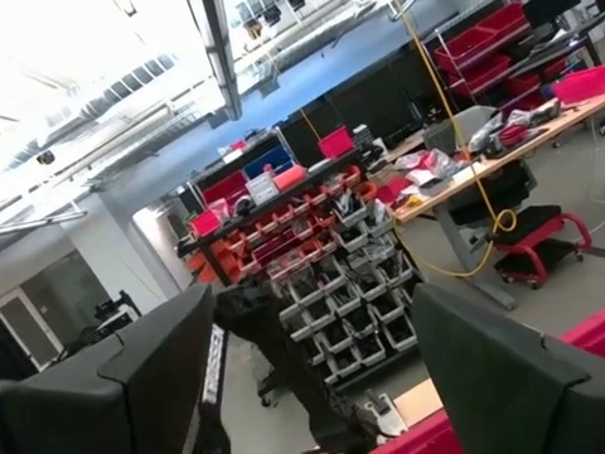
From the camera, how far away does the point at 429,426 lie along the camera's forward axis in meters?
0.44

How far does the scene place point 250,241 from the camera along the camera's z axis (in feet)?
7.39

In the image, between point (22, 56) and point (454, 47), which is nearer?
point (22, 56)

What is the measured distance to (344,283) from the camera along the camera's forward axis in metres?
2.21

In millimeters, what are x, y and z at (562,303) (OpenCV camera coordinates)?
(1279, 377, 2095)

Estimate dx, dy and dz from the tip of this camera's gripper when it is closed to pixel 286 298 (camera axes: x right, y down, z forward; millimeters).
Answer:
(-94, 373, 2135)

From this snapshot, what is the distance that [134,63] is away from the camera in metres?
3.39

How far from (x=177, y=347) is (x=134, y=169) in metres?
5.29

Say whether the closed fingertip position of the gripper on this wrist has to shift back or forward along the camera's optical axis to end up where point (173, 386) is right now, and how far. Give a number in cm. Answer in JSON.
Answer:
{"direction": "back", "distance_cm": 3.6}

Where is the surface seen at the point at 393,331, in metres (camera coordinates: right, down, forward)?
(0.493, 0.569, 2.266)

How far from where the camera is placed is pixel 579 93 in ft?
7.62

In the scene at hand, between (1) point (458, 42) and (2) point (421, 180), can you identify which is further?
(1) point (458, 42)

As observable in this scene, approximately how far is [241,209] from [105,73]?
85.53 inches

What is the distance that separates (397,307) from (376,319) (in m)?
0.14

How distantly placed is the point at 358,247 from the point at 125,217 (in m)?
3.72

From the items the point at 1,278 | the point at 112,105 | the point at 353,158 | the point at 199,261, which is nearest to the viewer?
the point at 353,158

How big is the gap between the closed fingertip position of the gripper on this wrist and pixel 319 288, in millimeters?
2116

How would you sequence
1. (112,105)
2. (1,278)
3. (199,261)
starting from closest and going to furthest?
(199,261) < (112,105) < (1,278)

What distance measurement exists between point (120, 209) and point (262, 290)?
16.014 feet

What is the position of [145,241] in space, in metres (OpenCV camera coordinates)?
(-1.972, 0.183, 4.971)

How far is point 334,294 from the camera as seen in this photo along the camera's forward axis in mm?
2238

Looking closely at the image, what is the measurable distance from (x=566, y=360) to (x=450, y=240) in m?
2.66

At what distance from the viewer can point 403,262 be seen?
2.25m

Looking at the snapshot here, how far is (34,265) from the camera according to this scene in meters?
4.79

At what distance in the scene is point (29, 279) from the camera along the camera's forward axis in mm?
4797

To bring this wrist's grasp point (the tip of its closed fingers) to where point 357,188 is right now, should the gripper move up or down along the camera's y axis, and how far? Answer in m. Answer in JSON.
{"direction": "up", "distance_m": 0.222}

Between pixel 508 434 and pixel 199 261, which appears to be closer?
pixel 508 434
